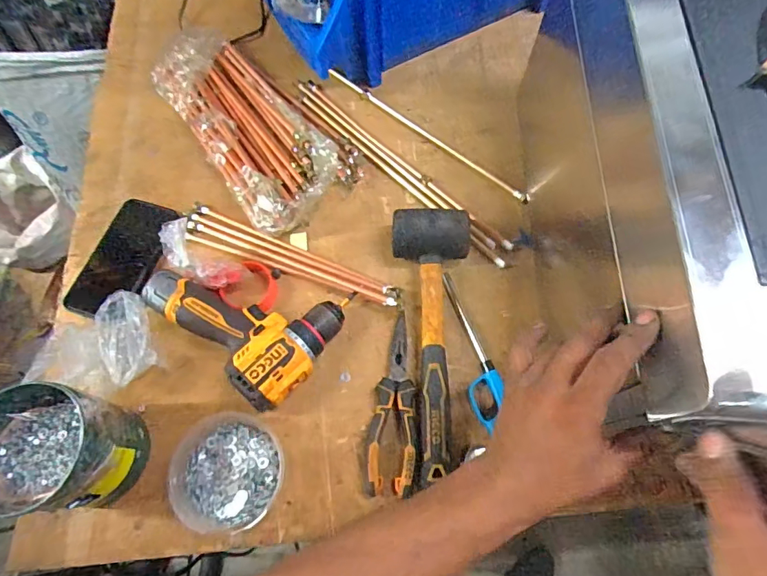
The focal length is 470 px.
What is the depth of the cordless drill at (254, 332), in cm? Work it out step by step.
Opposite edges: (157, 272), (287, 397)
Real size across the view: about 21.3 cm
Size in the image = sqrt((287 - 157)^2 + (397 - 272)^2) = 180 px
Distance from the camera = focal length * real size / size in the image = 470 * 21.3 / 180 = 55.6 cm
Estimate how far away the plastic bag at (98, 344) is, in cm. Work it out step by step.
Opposite edges: (22, 382), (147, 309)
Real size across the view: about 16.2 cm
Size in the image = sqrt((147 - 22)^2 + (382 - 309)^2) = 145 px
Distance from the camera = focal length * real size / size in the image = 470 * 16.2 / 145 = 52.5 cm
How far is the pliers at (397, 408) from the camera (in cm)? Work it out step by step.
Opposite edges: (399, 308), (397, 497)
Real size across the view: about 21.4 cm
Size in the image = sqrt((399 - 397)^2 + (497 - 308)^2) = 189 px
Distance from the camera = focal length * real size / size in the image = 470 * 21.4 / 189 = 53.2 cm
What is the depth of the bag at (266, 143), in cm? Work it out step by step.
Opposite edges: (157, 62), (318, 201)
Real size across the view: about 30.5 cm
Size in the image = sqrt((318 - 157)^2 + (201 - 62)^2) = 213 px
Distance from the camera = focal length * real size / size in the image = 470 * 30.5 / 213 = 67.3 cm
